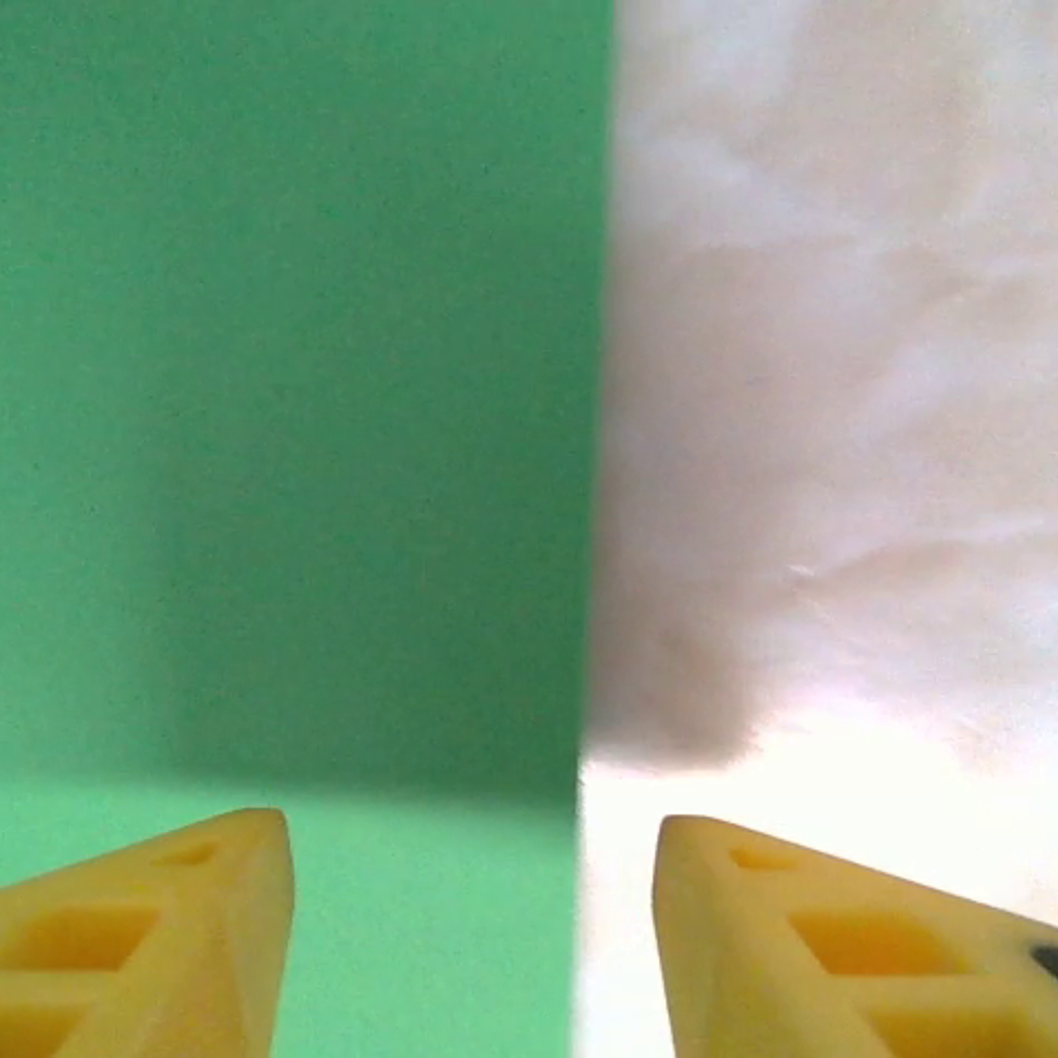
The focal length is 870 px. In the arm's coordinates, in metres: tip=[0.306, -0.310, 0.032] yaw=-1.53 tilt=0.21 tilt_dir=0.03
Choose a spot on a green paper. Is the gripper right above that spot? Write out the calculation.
Green paper: pixel (187, 310)
Going straight down, the gripper lands at: (472, 775)
Gap right in the image ≈ -0.033 m
Gap up in the image ≈ 0.057 m
Image right, in the arm's axes = (cos(yaw), sin(yaw)) = (cos(-1.53), sin(-1.53)) = (0.041, -0.999)
Image up, in the arm's axes = (-sin(yaw), cos(yaw)) = (0.999, 0.041)
Move = gap right × image right + gap up × image up = -0.033 × (0.041, -0.999) + 0.057 × (0.999, 0.041) = (0.056, 0.035) m
New position = tip + move = (0.306, -0.310) + (0.056, 0.035) = (0.362, -0.275) m
Distance to move = √(0.056² + 0.035²) = 0.066 m
Lined up (within 0.02 m)? 0.066 ≥ 0.02, so no
